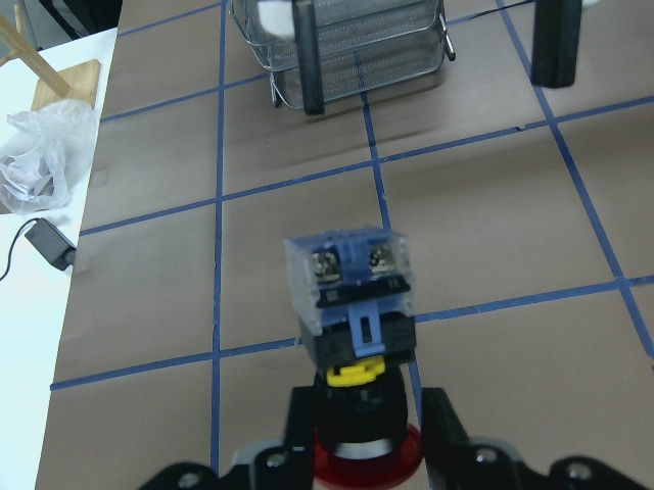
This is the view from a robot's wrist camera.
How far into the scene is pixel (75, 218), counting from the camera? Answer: about 852 mm
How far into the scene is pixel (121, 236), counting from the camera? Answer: about 726 mm
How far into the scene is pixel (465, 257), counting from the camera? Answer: about 574 mm
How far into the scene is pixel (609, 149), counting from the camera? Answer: about 592 mm
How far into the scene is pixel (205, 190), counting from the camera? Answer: about 725 mm
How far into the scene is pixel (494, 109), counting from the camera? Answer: about 662 mm
